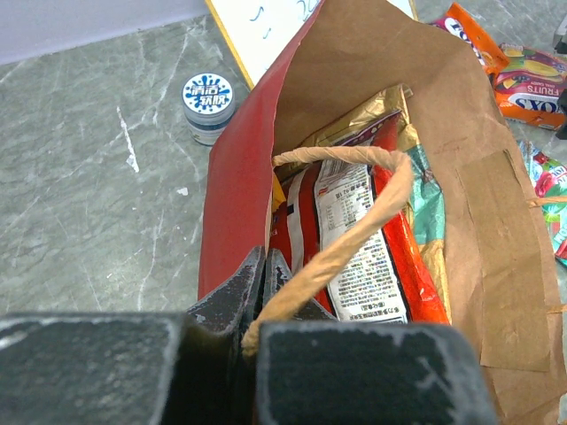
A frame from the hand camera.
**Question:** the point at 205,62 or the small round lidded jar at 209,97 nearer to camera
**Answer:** The small round lidded jar at 209,97

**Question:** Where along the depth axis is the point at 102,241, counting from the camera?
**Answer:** 41.2 centimetres

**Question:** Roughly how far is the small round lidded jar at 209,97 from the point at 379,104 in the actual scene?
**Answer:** 20.9 centimetres

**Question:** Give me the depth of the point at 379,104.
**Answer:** 29.7 centimetres

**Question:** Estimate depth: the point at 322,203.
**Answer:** 28.2 centimetres

